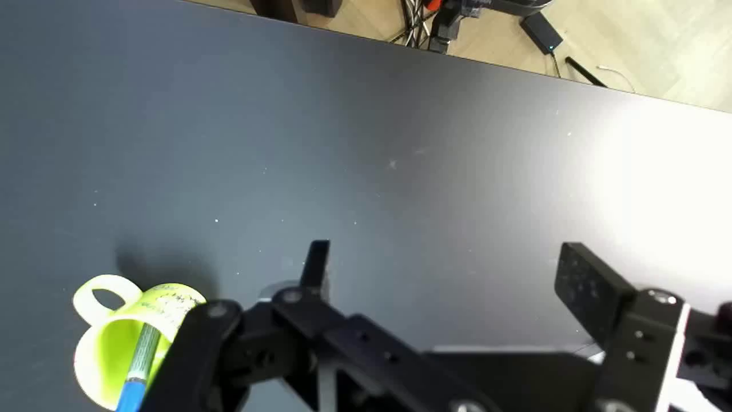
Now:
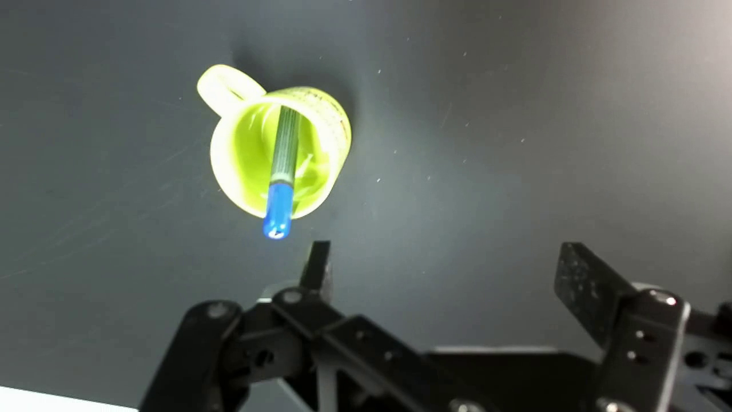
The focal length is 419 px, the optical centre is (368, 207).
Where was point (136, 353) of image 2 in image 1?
out of view
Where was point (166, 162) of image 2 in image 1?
[41, 343]
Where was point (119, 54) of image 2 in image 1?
[12, 254]
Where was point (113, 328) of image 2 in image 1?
out of view
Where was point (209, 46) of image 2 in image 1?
[94, 254]
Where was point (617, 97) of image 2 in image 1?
[416, 296]
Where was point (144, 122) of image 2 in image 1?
[25, 309]
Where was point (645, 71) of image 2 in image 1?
[433, 279]
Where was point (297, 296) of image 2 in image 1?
on the gripper
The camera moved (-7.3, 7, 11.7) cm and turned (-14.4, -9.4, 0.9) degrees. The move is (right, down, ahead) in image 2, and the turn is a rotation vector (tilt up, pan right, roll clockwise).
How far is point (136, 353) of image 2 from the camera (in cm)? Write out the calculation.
Match in image 1: out of view, so can't triangulate
Estimated depth ≈ 48.7 cm
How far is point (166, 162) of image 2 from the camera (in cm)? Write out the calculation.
Match in image 1: (41, 343)
Lens distortion: small
Corrected for the turn = (41, 343) rotated by (14.4, 9.4, -0.9) degrees = (152, 229)
Parallax in y = 229 − 162 = 67 px
Pixels from centre = 229 − 207 = 22 px
Depth = (focal length × move down − pixels from centre × move ahead) ÷ parallax = (419 × 7 − 22 × 11.7) ÷ 67 = (2933 − 257.4) ÷ 67 = 2675.6 ÷ 67 = 39.9 cm
